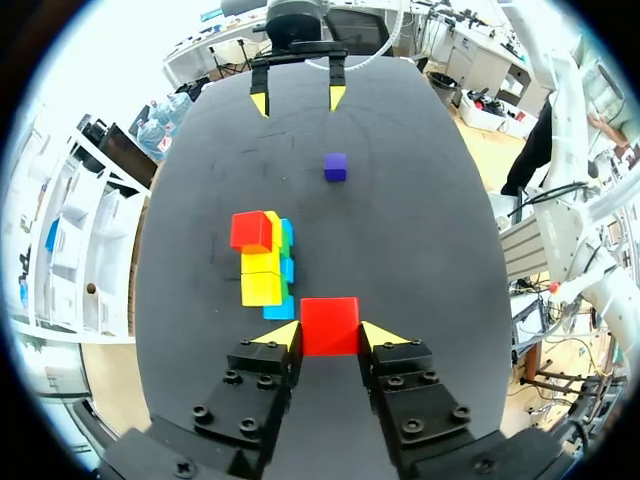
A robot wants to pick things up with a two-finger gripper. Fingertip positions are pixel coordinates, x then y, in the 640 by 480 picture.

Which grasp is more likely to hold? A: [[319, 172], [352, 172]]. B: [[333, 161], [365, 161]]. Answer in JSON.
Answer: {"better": "A", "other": "finger_hits_object"}

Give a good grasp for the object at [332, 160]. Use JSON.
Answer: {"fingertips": [[319, 171], [353, 170]]}

